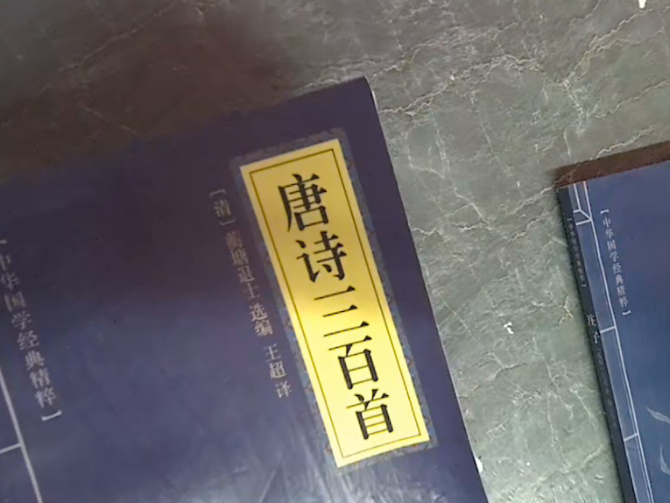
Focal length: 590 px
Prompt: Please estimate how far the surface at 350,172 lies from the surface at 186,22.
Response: 117 millimetres.

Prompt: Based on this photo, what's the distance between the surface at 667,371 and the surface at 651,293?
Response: 37 millimetres.

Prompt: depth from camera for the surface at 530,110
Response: 272 millimetres.

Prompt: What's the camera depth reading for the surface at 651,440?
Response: 262 millimetres.

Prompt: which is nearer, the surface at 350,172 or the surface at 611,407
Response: The surface at 350,172.

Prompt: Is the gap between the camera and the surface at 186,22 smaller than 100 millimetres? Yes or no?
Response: No.

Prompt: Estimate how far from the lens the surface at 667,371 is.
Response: 267 millimetres.

